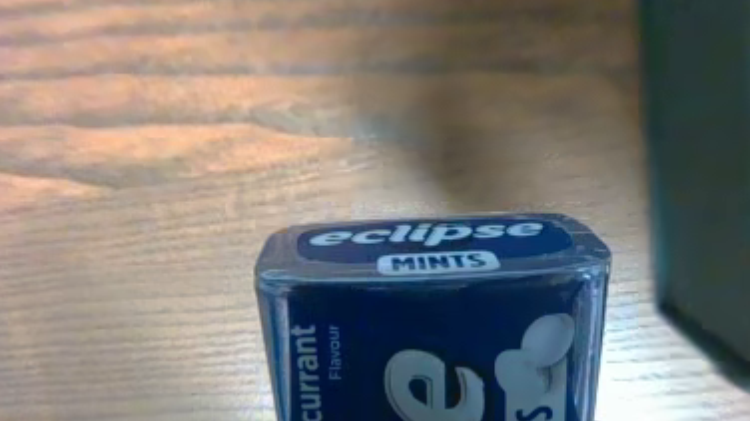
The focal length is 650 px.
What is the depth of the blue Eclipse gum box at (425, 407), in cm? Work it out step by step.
Real size ≈ 3.6 cm
Edge pixels: (276, 407), (593, 407)
Size in pixels = 593 - 276 = 317 px
Depth = focal length × real size / size in pixels = 650 × 3.6 / 317 = 7.4 cm
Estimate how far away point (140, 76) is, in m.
0.205
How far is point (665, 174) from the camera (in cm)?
18.5
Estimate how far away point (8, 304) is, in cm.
21.8
